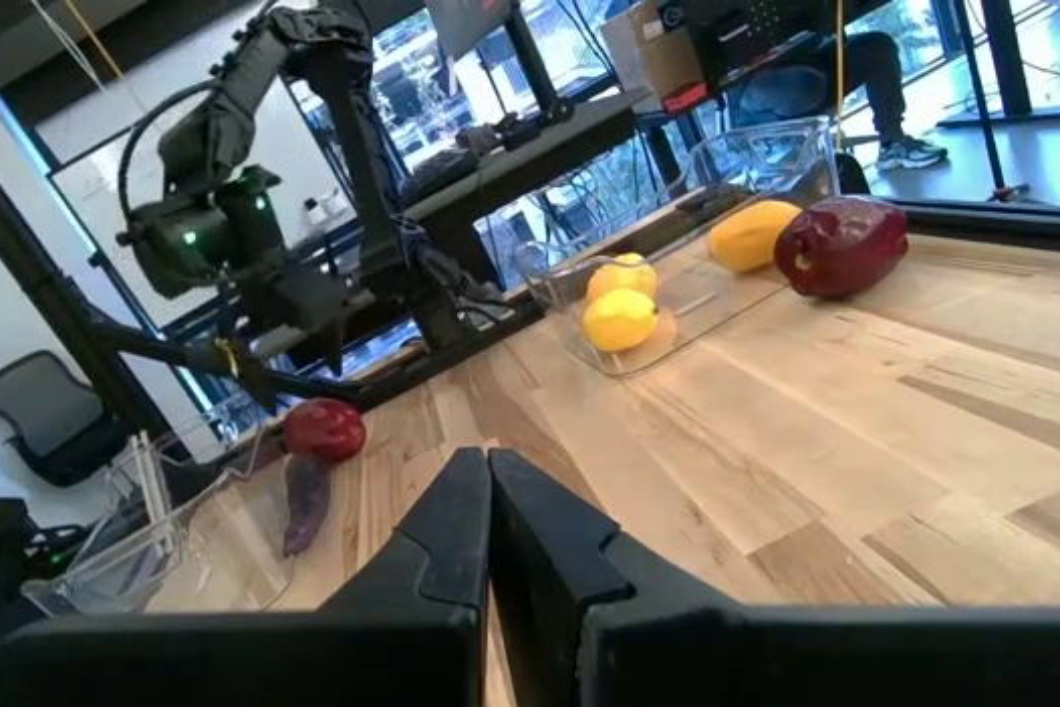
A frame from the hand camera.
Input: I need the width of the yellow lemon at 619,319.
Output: 6.0 cm.
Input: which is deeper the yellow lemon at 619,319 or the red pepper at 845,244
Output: The yellow lemon.
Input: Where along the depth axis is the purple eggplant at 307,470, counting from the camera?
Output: 66.4 cm.
